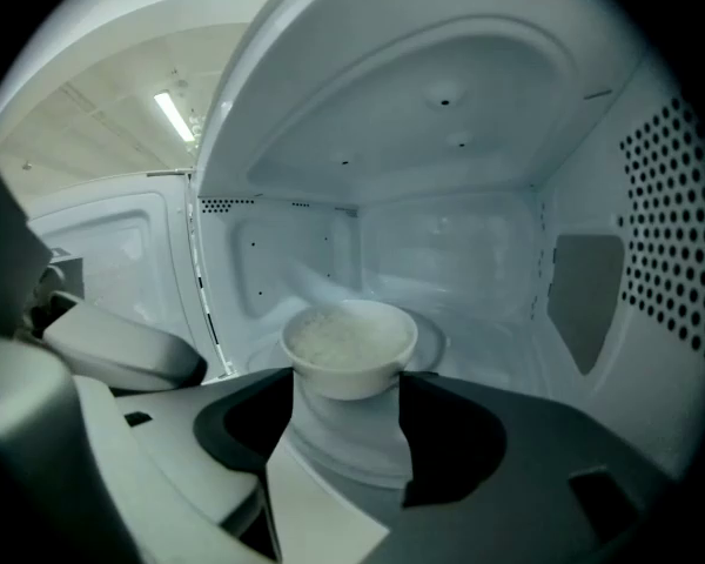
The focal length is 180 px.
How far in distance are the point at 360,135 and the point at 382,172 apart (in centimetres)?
8.0

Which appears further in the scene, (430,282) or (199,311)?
(430,282)

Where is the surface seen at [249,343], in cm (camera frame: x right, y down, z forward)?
(-12.1, 7.3, 18.5)

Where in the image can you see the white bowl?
(349, 342)

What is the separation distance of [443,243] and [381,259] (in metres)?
0.114

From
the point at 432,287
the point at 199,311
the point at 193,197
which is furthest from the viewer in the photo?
the point at 432,287

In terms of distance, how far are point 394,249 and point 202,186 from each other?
0.909 feet

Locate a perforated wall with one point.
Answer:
(672,222)

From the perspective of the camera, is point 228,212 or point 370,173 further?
point 370,173

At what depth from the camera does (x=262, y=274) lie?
0.204 metres

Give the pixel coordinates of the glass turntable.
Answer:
(443, 337)

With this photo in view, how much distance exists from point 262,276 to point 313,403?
0.157 m

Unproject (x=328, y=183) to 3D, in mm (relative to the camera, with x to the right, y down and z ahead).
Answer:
(-29, -120, 200)

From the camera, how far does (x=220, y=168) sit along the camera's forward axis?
0.299ft

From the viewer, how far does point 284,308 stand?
0.767ft

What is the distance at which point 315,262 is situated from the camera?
274 mm

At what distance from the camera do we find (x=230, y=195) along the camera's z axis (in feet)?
0.493

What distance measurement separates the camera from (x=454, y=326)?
8.23 inches

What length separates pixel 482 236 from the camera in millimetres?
203

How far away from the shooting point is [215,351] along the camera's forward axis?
0.536 feet
